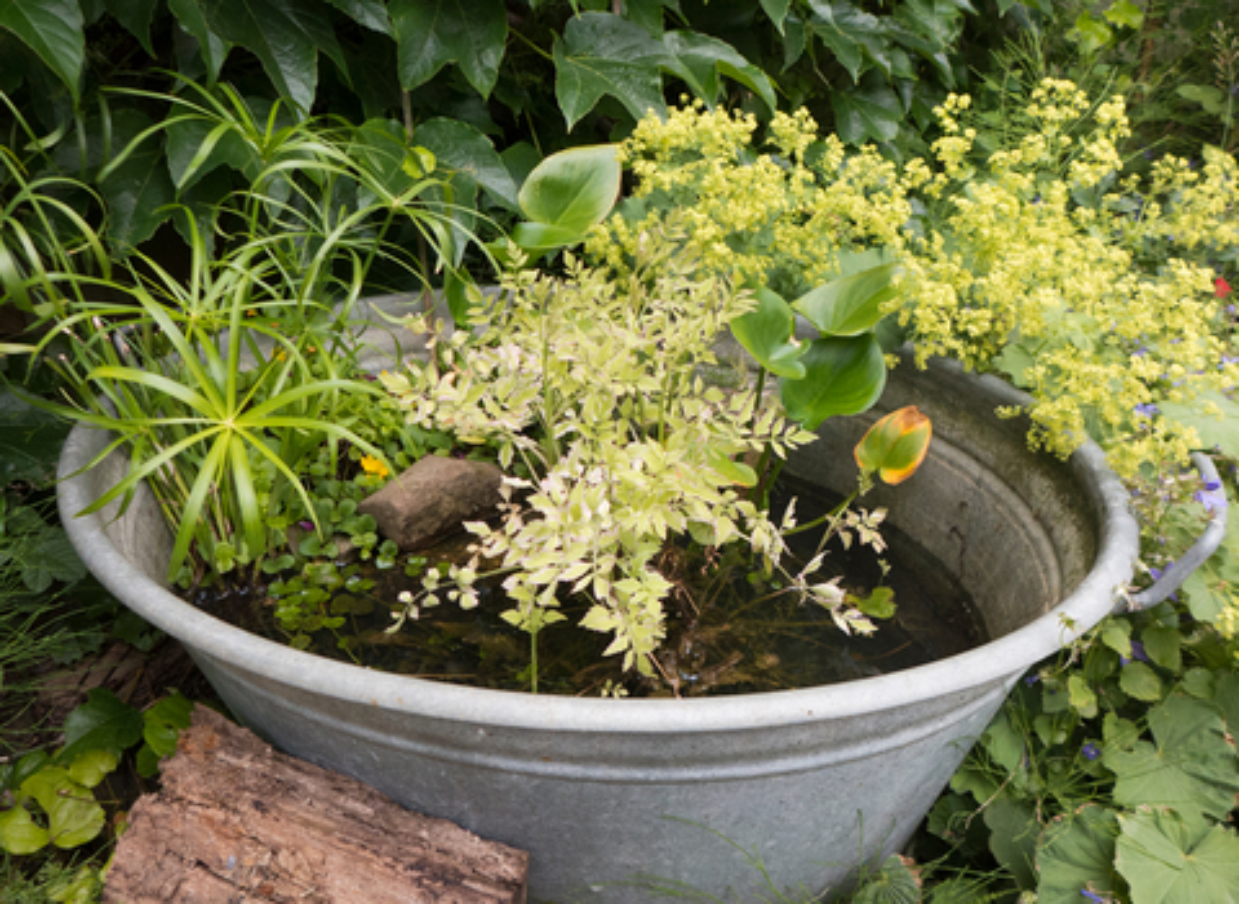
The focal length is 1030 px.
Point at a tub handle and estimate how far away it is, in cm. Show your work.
Location: (1191, 554)
Endpoints: (1147, 608), (1219, 479)
Size in pixels = √((1219 − 1147)² + (608 − 479)²) = 148 px
Physical size ≈ 11.1 cm
Distance = focal length × physical size ÷ size in pixels = 1030 × 11.1 ÷ 148 = 77.2 cm
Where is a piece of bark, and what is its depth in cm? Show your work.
Location: (434, 499)
Endpoints: (375, 520), (502, 476)
Size in pixels = √((502 − 375)² + (520 − 476)²) = 134 px
Physical size ≈ 13.1 cm
Distance = focal length × physical size ÷ size in pixels = 1030 × 13.1 ÷ 134 = 100.7 cm
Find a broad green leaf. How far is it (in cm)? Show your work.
Location: (607, 65)
Endpoints: (553, 52), (662, 78)
Size in pixels = √((662 − 553)² + (78 − 52)²) = 112 px
Physical size ≈ 11.8 cm
Distance = focal length × physical size ÷ size in pixels = 1030 × 11.8 ÷ 112 = 108.5 cm
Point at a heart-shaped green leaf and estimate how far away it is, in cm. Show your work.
Location: (835, 378)
Endpoints: (788, 414), (881, 347)
Size in pixels = √((881 − 788)² + (414 − 347)²) = 115 px
Physical size ≈ 10.0 cm
Distance = focal length × physical size ÷ size in pixels = 1030 × 10.0 ÷ 115 = 89.6 cm
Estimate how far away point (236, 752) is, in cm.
79.9
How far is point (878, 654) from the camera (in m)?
0.975
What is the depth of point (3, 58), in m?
0.945
